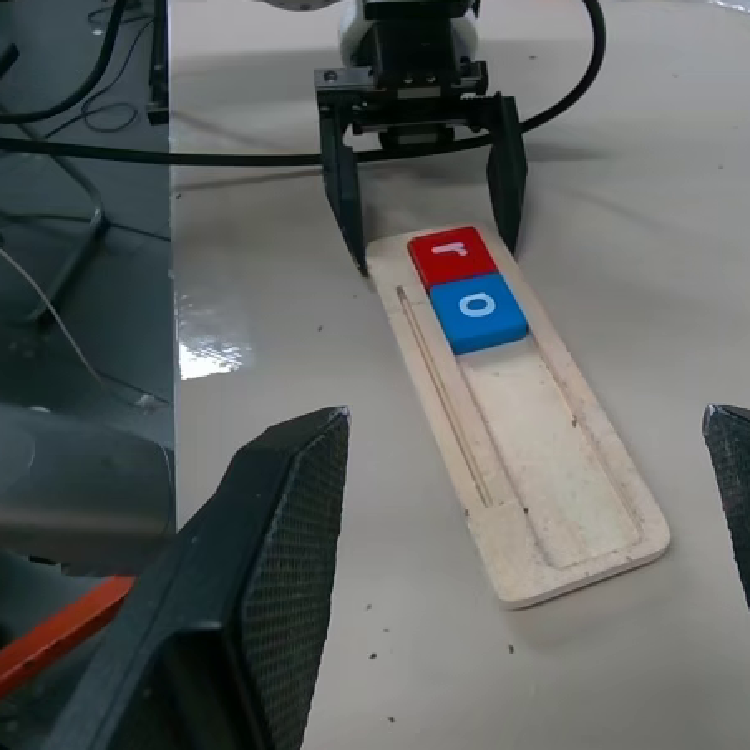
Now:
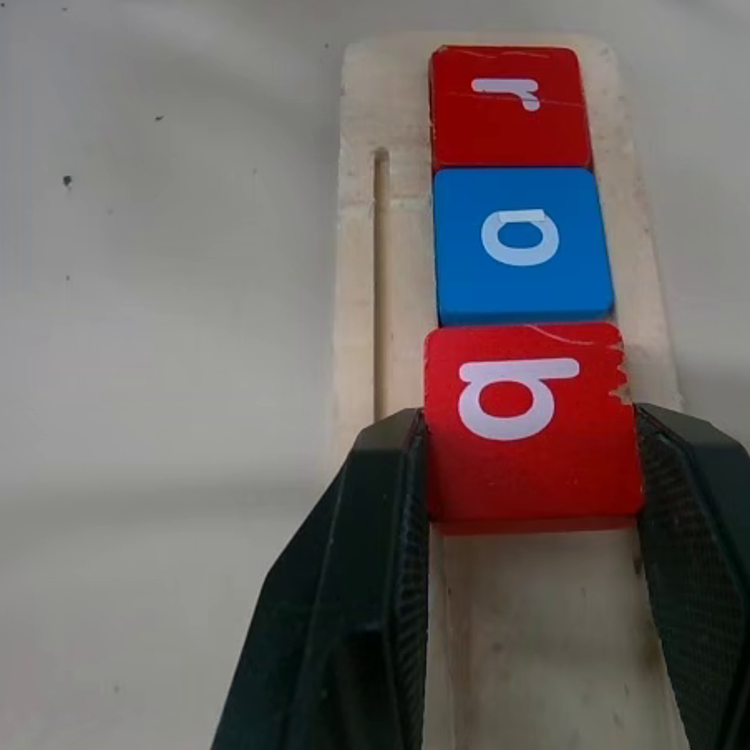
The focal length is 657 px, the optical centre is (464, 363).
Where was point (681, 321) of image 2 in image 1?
[632, 348]
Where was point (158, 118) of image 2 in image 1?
[351, 301]
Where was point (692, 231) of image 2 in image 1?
[627, 310]
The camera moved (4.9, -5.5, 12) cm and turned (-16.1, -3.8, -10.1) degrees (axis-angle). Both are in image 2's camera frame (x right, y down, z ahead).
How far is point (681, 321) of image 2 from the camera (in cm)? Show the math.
In image 1: (632, 348)
Lens distortion: small
Without the rotation = (632, 348) rotated by (16.1, 3.8, 10.1) degrees = (704, 192)
Disparity in y = 192 − 321 = -129 px
Pixels from centre = 192 − 363 = -171 px
Depth = (focal length × move down − pixels from centre × move ahead) / disparity = (657 × (-5.5) − (-171) × 12) / (-129) = (-3613.5 − (-2052)) / (-129) = -1561.5 / (-129) = 12.1 cm
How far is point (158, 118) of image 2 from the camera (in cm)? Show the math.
In image 1: (351, 301)
Lens distortion: small
Without the rotation = (351, 301) rotated by (16.1, 3.8, 10.1) degrees = (419, 90)
Disparity in x = 419 − 158 = 261 px
Pixels from centre = 419 − 464 = -45 px
Depth = (focal length × move right − pixels from centre × move ahead) / disparity = (657 × 4.9 − (-45) × 12) / 261 = (3219.3 − (-540)) / 261 = 3759.3 / 261 = 14.4 cm
